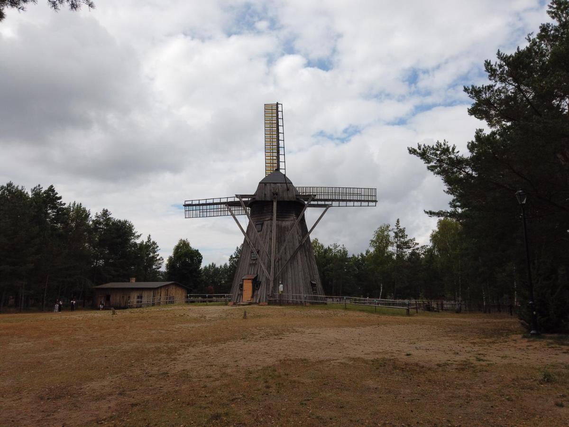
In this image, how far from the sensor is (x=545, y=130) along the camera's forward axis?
14.0 metres

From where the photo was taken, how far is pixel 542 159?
49.4ft

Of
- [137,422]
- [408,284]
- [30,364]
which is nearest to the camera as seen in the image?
[137,422]

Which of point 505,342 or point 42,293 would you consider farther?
point 42,293

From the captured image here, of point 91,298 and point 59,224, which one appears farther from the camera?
point 91,298

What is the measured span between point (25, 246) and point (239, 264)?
22112mm

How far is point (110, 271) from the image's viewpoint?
60531 millimetres

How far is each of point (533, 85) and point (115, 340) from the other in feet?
61.2

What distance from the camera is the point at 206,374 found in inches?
378

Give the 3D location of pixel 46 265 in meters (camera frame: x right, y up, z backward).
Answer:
(-26.25, -5.77, -43.09)

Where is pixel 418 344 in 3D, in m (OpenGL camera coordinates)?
(4.69, -4.59, -13.69)

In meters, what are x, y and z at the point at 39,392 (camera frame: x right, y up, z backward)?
(-5.29, -3.86, -8.45)

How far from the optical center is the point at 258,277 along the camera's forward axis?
3503 centimetres

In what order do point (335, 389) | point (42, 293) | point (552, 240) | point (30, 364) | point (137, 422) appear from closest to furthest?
point (137, 422), point (335, 389), point (30, 364), point (552, 240), point (42, 293)

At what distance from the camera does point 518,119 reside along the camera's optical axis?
17.0 meters

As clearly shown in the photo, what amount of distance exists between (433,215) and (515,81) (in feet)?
37.0

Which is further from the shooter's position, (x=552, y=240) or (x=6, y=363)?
(x=552, y=240)

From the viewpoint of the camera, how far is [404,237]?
55125 millimetres

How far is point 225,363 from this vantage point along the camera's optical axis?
35.3ft

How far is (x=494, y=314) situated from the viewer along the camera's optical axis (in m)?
34.5

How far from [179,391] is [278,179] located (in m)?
30.1

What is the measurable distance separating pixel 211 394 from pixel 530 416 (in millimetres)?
5719

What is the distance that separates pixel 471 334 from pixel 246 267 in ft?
74.5
